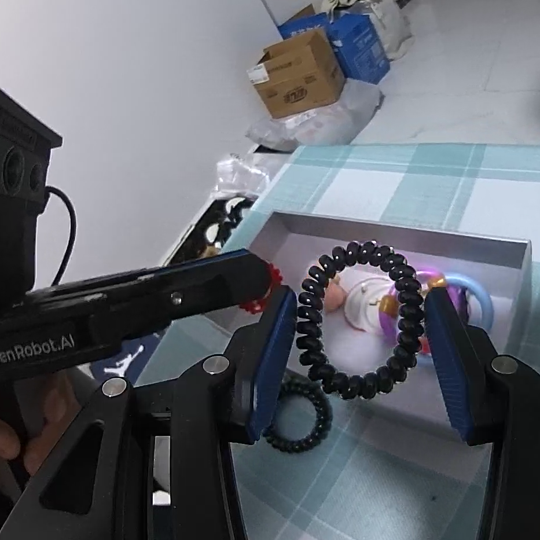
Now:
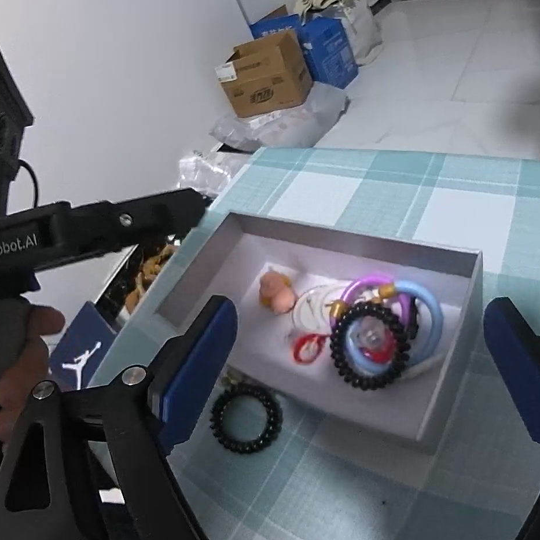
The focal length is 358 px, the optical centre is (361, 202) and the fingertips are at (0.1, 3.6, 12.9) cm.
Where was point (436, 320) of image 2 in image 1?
[486, 312]
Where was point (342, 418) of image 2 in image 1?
[392, 414]
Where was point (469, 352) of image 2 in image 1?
[519, 343]
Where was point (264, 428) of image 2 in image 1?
[314, 427]
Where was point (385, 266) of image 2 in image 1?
[433, 259]
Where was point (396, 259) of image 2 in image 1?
[443, 252]
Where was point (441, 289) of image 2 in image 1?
[490, 281]
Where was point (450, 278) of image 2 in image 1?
[499, 269]
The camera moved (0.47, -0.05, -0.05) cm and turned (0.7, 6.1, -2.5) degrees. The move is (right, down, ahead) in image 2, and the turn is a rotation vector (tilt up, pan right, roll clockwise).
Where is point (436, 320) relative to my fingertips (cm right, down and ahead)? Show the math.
Match in image 1: (486, 312)
Lens distortion: too large to triangulate
Depth ≈ 18.9 cm
Right of the camera ≈ 4.2 cm
Down from the camera ≈ 6.6 cm
Offset = (right, down, depth) − fingertips = (4.2, 6.6, 18.9) − (0.1, 3.6, 12.9) = (4.1, 3.0, 6.0) cm
Between the fingers? no
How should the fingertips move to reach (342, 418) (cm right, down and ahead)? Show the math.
Match in image 1: (392, 414)
Lens distortion: too large to triangulate
Depth ≈ 13.1 cm
Right of the camera ≈ -0.8 cm
Down from the camera ≈ 9.1 cm
Offset = (right, down, depth) − fingertips = (-0.8, 9.1, 13.1) − (0.1, 3.6, 12.9) = (-0.9, 5.5, 0.2) cm
Between the fingers? no
